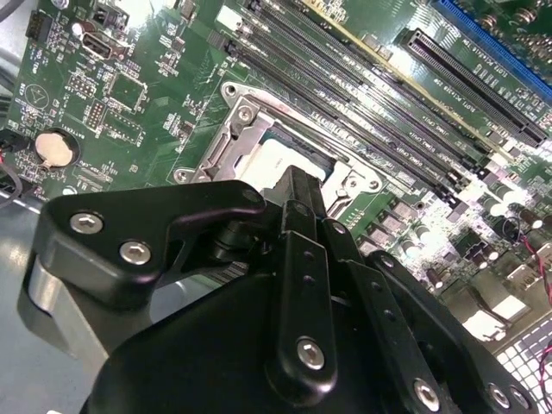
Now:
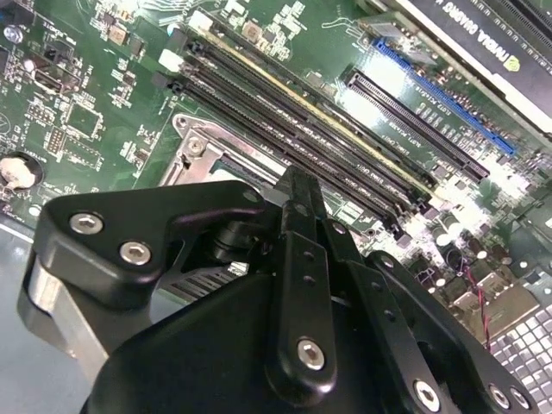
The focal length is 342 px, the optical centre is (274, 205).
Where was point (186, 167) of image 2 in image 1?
[234, 138]
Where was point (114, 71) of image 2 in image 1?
[162, 37]
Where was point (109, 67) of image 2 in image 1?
[158, 33]
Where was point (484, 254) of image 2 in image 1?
[539, 223]
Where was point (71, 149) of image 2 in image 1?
[111, 123]
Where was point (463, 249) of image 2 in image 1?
[514, 221]
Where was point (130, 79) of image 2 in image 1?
[179, 45]
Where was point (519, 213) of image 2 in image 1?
out of view
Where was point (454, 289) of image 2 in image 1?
[504, 265]
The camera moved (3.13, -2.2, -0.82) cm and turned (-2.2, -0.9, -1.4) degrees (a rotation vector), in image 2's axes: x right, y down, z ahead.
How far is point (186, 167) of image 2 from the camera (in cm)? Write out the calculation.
In image 1: (234, 138)
Lens distortion: small
Corrected for the turn = (234, 138) rotated by (2.2, 0.9, 1.4) degrees = (241, 123)
Shift in x = 241 - 186 = 55 px
Pixels from centre = 241 - 274 = -33 px
Depth = (focal length × move right - pixels from centre × move ahead) / shift = (342 × 3.13 - (-33) × (-0.82)) / 55 = (1070.46 - 27.06) / 55 = 1043.4 / 55 = 19.0 cm
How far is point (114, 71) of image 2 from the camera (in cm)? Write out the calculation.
In image 1: (162, 37)
Lens distortion: small
Corrected for the turn = (162, 37) rotated by (2.2, 0.9, 1.4) degrees = (170, 19)
Shift in x = 170 - 114 = 56 px
Pixels from centre = 170 - 274 = -104 px
Depth = (focal length × move right - pixels from centre × move ahead) / shift = (342 × 3.13 - (-104) × (-0.82)) / 56 = (1070.46 - 85.28) / 56 = 985.18 / 56 = 17.6 cm
